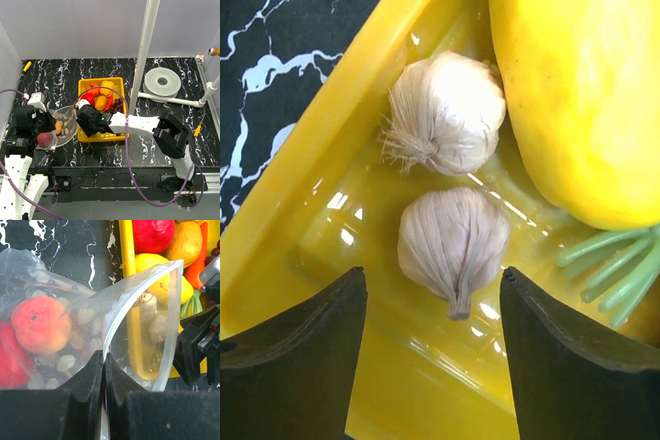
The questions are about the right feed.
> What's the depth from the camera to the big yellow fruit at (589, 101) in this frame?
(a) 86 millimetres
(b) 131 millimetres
b
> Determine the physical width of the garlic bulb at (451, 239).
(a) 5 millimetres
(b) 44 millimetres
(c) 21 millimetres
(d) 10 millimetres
b
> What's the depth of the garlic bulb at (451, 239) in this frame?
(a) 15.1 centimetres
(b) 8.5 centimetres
a
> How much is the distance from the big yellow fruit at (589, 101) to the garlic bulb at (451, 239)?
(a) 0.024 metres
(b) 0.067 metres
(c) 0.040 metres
b
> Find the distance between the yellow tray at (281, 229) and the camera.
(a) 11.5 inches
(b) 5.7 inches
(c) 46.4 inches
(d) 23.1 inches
b
